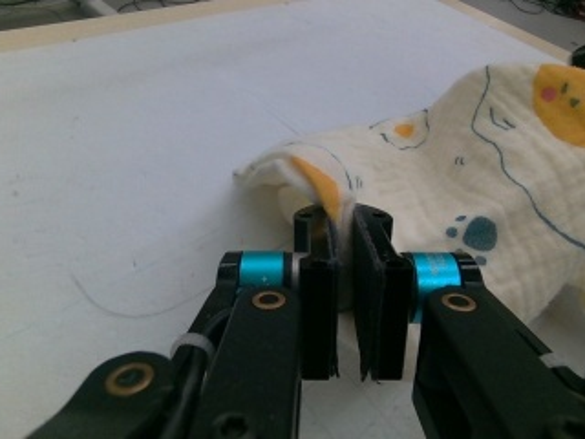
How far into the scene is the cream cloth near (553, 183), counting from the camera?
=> Around 14 cm.
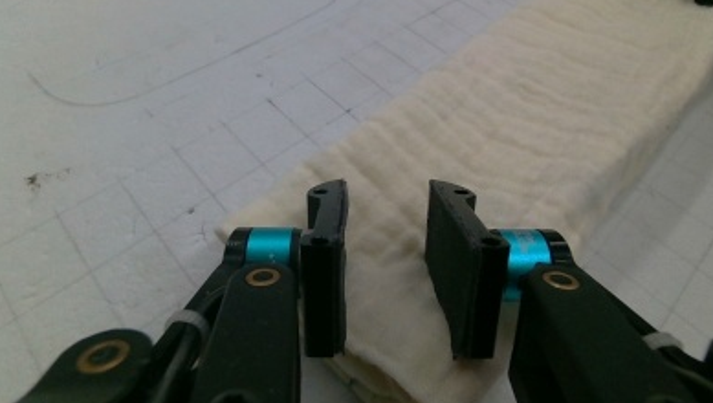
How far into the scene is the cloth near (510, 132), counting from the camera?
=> Around 14 cm.
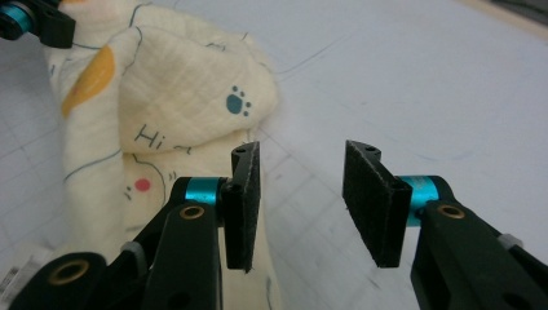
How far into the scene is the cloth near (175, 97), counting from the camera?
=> Around 15 cm.
